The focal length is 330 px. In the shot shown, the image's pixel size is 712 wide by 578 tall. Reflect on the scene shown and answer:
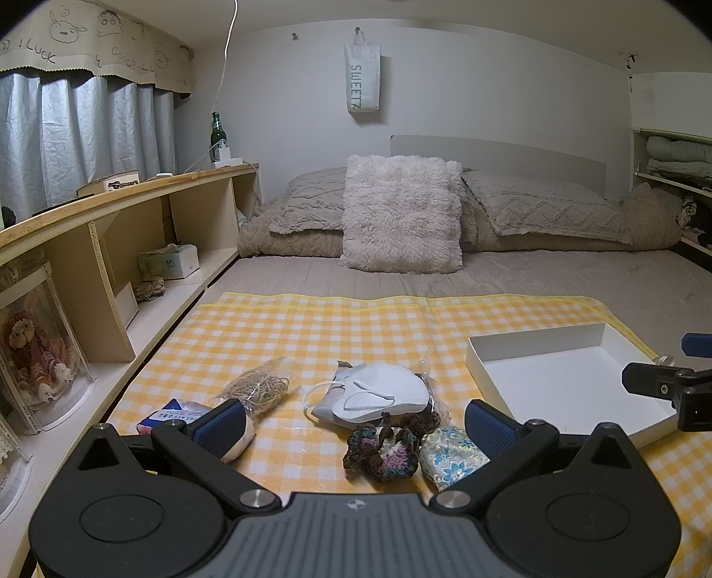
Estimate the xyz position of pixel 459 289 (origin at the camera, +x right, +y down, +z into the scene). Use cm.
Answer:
(26.5, -9.1, 81.7)

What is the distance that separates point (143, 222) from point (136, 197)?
0.452 meters

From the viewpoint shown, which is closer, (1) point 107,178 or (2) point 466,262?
(1) point 107,178

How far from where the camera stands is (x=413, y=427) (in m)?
0.368

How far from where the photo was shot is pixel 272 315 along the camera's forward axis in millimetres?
696

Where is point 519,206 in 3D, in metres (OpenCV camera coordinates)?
(0.593, -0.428, 1.036)

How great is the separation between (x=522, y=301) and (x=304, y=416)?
22.93 inches

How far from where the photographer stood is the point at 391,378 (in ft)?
1.516

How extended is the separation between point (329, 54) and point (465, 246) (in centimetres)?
97.9

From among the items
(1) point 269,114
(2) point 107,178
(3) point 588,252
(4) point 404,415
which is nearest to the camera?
(4) point 404,415

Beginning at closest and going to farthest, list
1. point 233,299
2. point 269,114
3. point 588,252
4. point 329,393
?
1. point 329,393
2. point 233,299
3. point 588,252
4. point 269,114

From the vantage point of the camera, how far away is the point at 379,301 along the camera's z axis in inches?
29.82

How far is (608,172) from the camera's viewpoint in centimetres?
123.8

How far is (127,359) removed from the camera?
472 mm

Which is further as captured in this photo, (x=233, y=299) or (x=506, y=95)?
(x=506, y=95)

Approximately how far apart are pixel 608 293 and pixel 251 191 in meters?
1.362

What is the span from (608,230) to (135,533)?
59.48 inches

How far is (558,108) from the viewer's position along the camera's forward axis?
1109mm

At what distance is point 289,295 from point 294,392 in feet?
1.143

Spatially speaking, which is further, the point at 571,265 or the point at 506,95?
the point at 506,95

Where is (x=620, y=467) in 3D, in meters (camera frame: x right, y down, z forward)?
(0.073, 0.039, 0.063)

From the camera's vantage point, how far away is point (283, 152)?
4.095 feet

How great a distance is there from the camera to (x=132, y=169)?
0.829 m
